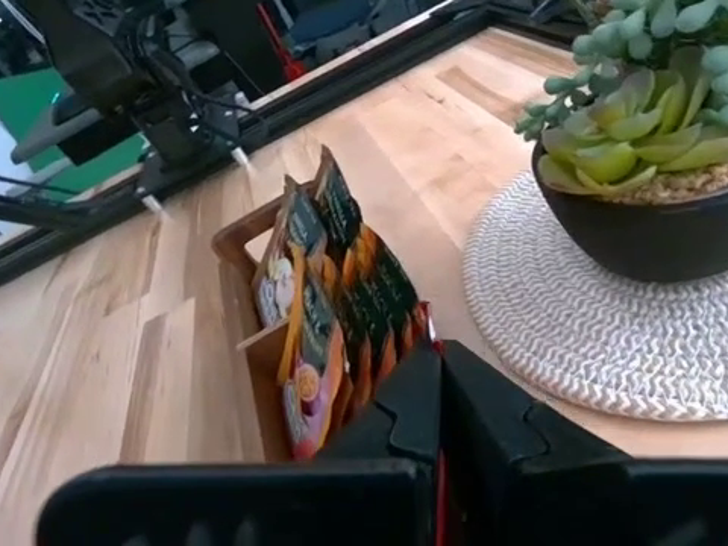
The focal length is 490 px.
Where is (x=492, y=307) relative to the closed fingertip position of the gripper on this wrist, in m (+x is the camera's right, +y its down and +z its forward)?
(0.044, -0.003, 0.125)

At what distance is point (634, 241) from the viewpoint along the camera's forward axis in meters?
0.17

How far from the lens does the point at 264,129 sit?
21.22 inches

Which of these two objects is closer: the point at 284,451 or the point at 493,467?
the point at 493,467

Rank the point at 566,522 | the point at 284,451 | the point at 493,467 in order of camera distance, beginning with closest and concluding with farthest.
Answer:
the point at 566,522, the point at 493,467, the point at 284,451

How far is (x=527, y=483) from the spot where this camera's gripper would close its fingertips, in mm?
55

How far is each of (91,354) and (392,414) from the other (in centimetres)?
36.8

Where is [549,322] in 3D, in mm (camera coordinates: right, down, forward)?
(82, 22, 211)

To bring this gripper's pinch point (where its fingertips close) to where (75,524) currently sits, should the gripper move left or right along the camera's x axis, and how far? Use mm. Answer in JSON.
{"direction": "left", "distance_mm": 38}

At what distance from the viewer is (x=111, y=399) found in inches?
12.61

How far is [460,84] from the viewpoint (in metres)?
0.46

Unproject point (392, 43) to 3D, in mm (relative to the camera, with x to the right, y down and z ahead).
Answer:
(33, -266, 568)

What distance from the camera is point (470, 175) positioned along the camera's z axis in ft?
1.10

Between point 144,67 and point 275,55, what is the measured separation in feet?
1.44

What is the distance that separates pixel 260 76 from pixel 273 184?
1.629 ft

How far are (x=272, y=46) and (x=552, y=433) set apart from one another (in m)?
0.91

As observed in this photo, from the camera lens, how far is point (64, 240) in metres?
0.55

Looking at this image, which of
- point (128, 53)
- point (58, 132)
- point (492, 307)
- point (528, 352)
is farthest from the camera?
point (58, 132)

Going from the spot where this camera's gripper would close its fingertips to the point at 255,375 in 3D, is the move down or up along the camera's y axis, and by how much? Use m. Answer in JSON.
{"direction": "down", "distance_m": 0.025}

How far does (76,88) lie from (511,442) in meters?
0.53

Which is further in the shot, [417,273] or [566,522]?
[417,273]

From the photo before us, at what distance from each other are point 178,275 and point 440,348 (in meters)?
0.35

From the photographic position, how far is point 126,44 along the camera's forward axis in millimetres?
455

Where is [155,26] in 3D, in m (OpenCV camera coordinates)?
(-0.204, -0.242, 0.494)

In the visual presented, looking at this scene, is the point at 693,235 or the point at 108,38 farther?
the point at 108,38

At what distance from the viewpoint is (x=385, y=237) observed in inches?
12.74

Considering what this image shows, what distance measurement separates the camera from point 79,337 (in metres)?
0.40
